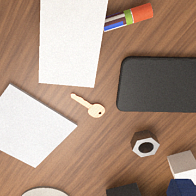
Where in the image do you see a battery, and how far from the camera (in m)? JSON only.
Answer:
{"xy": [128, 17], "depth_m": 0.243}

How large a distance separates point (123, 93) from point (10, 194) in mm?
266

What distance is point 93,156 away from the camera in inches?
14.30

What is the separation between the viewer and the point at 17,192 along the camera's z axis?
39.9cm

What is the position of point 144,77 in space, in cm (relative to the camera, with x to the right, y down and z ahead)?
(5.3, -2.4, 28.8)

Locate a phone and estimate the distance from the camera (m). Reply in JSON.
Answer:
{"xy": [181, 84], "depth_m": 0.297}

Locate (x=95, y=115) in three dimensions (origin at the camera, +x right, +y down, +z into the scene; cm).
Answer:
(-0.4, 2.2, 31.8)

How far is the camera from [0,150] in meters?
0.345

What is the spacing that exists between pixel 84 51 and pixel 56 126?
0.426ft

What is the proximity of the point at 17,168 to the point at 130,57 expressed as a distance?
241 mm

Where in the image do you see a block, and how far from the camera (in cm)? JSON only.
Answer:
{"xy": [70, 40], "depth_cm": 22.6}

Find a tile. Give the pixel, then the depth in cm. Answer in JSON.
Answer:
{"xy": [24, 126], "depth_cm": 31.9}

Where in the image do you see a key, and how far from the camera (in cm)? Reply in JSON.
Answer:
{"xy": [91, 107], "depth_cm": 31.2}

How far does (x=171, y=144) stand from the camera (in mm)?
361

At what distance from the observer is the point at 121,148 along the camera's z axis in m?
0.359

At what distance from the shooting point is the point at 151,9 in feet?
0.793

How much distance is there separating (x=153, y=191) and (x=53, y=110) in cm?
23.2

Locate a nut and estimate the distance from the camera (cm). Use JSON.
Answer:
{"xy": [146, 147], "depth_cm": 35.2}

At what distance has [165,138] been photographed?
35.4 cm

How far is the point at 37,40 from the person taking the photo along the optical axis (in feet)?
0.860
